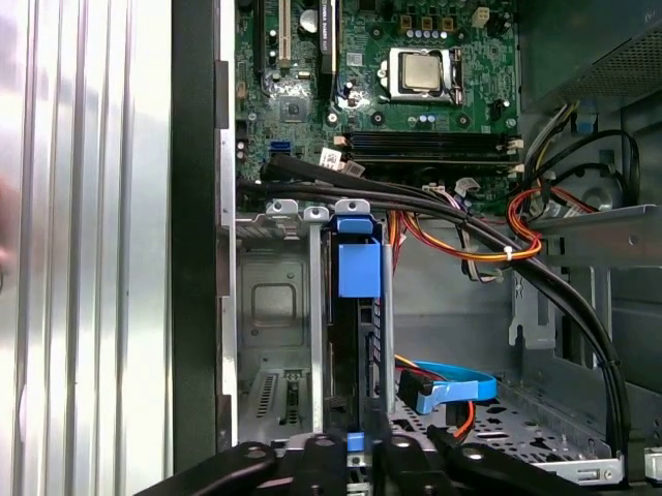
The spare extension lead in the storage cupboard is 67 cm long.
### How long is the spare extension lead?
67 cm

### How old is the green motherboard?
Can't tell its age from the photo.

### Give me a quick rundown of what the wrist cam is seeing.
It's looking into an open desktop computer case, with a green motherboard at the top and metal drive bays below. Black, red and yellow cables run across the middle and down the right side, and there are some blue plastic parts in the bay area. A ribbed metallic surface fills the left side, and dark gripper parts show at the bottom edge.

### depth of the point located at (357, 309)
The point located at (357, 309) sits 20.4 cm from the camera.

